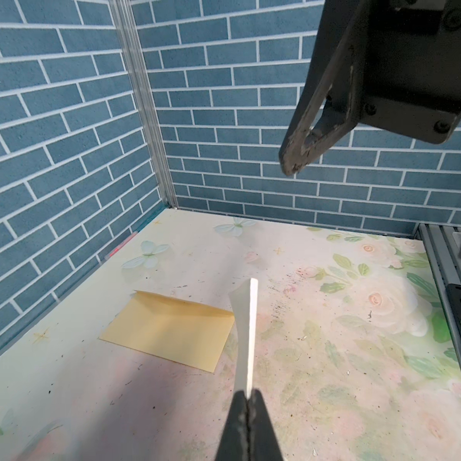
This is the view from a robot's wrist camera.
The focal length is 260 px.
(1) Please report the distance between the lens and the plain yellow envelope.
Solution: Around 461 mm.
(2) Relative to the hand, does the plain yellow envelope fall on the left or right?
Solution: Left.
